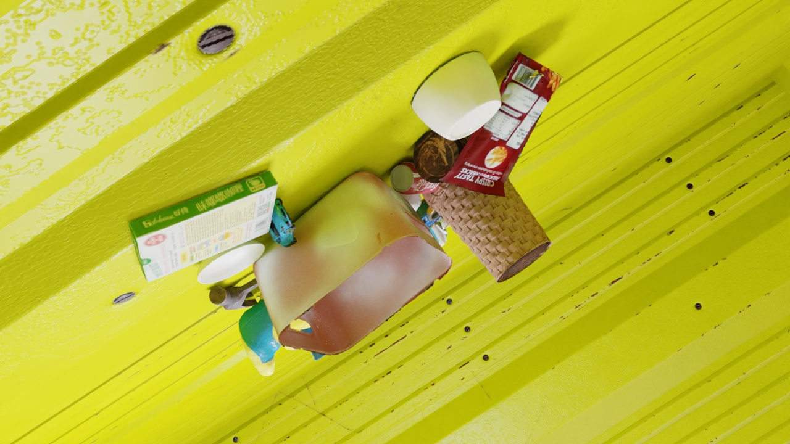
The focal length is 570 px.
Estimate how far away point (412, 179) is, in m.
0.92
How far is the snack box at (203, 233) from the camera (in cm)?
68.9
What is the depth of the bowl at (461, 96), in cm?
73.9
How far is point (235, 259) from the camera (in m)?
0.80
